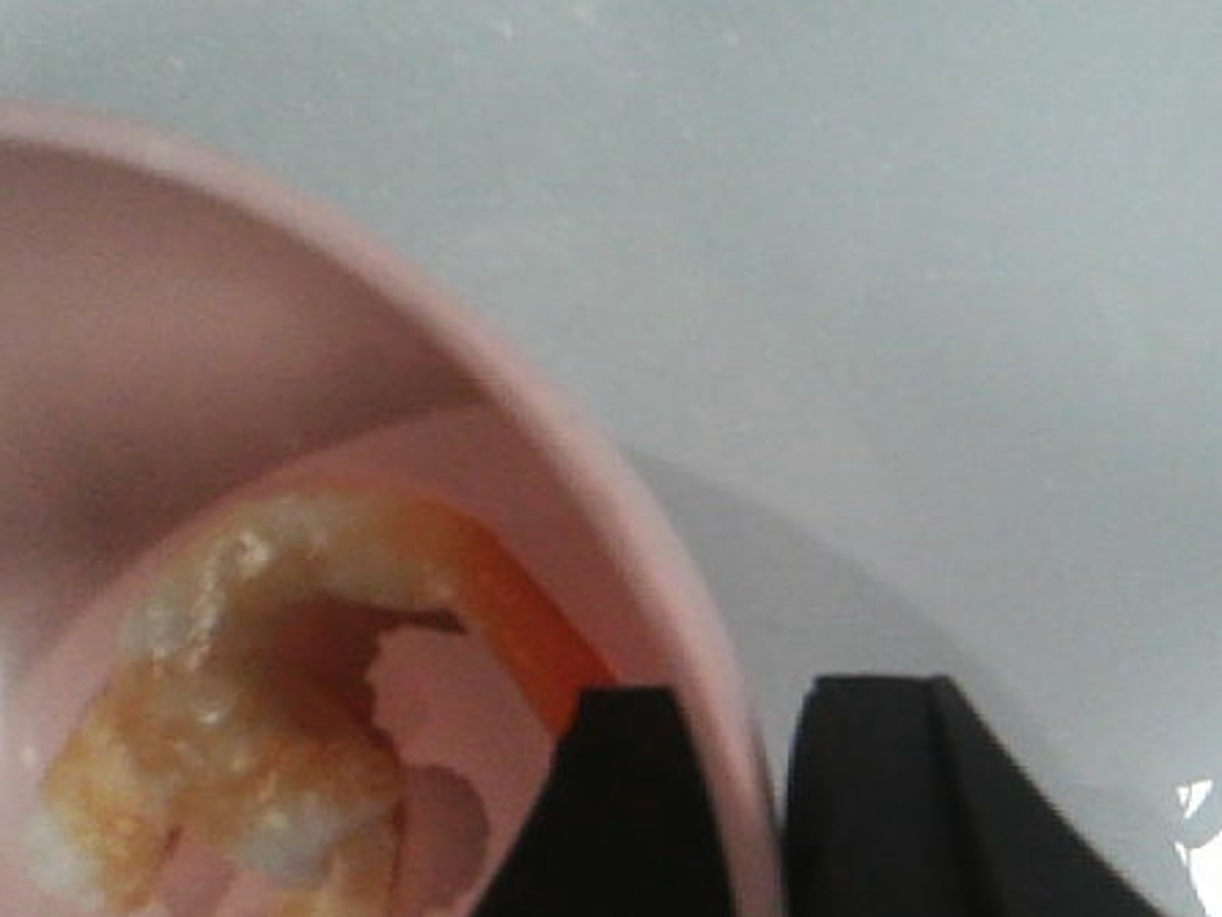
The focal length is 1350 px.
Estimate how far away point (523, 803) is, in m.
0.151
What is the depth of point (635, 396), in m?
0.161
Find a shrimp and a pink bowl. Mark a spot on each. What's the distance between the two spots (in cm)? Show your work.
Shrimp: pixel (234, 737), depth ≈ 15.0 cm
Pink bowl: pixel (124, 333), depth ≈ 13.8 cm
Gap in the image plane ≈ 4.4 cm
Depth gap = 15.0 − 13.8 = 1.2 cm
Total distance = √(gap in the image plane² + depth gap²) = √(4.4² + 1.2²) = 4.6 cm
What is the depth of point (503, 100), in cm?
16.2
